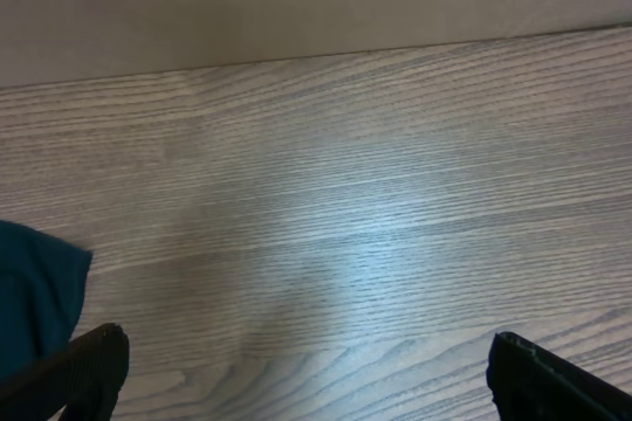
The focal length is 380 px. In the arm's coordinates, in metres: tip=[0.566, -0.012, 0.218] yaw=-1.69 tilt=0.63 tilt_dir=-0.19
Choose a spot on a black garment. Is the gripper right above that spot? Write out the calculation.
Black garment: at (11, 273)
Going straight down, the gripper lands at: (294, 297)
Gap right in the picture ≈ -0.221 m
Gap up in the picture ≈ 0.016 m
Picture right, in the arm's axes = (cos(yaw), sin(yaw)) = (cos(-1.69), sin(-1.69)) = (-0.119, -0.993)
Picture up, in the arm's axes = (-sin(yaw), cos(yaw)) = (0.993, -0.119)
Move = gap right · picture right + gap up · picture up = -0.221 · (-0.119, -0.993) + 0.016 · (0.993, -0.119) = (0.042, 0.218) m
Target = tip + move = (0.566, -0.012) + (0.042, 0.218) = (0.608, 0.206) m
Distance to move = √(0.042² + 0.218²) = 0.222 m
Lined up (within 0.02 m)? 0.222 ≥ 0.02, so no
